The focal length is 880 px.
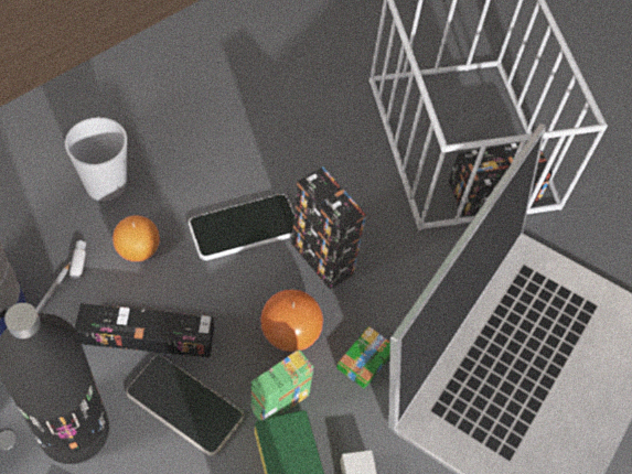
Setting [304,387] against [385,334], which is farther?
[385,334]

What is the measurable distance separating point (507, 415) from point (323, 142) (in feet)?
1.61

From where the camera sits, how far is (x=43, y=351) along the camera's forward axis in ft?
2.78

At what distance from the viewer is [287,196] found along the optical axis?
1.29 metres

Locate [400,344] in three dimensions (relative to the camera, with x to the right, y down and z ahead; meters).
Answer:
(0.090, 0.115, 0.948)

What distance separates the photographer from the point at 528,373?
1.16m

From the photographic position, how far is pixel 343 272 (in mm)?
1199

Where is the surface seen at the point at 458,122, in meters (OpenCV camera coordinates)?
(0.222, -0.178, 1.390)

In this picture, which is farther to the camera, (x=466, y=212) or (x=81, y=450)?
(x=466, y=212)

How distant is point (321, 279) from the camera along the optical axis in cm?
122.2

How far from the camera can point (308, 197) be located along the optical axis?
1118mm

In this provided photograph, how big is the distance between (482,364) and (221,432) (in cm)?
34.9

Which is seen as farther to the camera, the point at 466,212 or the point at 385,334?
the point at 466,212

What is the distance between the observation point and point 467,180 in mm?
1254

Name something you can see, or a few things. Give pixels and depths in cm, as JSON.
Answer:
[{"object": "plug", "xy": [77, 260], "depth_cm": 119.8}, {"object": "coin", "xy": [6, 440], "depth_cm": 106.9}]

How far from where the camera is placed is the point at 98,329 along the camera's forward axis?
1118 mm

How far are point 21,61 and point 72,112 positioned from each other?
116.1cm

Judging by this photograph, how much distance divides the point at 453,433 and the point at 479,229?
265 mm
